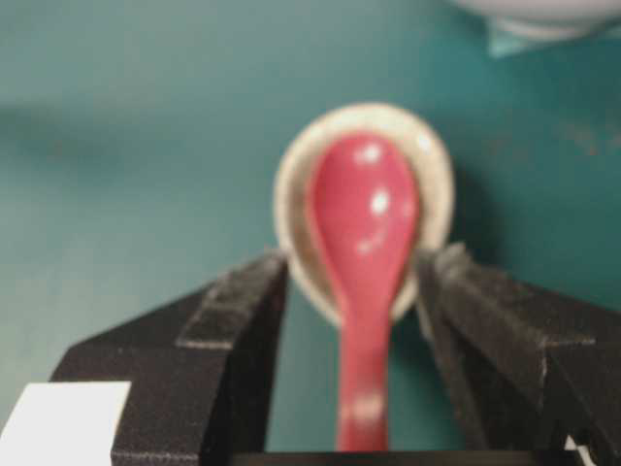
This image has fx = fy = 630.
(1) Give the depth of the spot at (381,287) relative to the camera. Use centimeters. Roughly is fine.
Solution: 20 cm.
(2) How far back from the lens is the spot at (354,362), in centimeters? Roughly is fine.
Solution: 18 cm.
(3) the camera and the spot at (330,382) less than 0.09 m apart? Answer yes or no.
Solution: No.
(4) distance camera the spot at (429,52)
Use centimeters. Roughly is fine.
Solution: 28 cm.
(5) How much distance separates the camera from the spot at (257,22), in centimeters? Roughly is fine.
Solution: 31 cm.
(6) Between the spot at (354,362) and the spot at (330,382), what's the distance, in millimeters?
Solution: 41 mm.
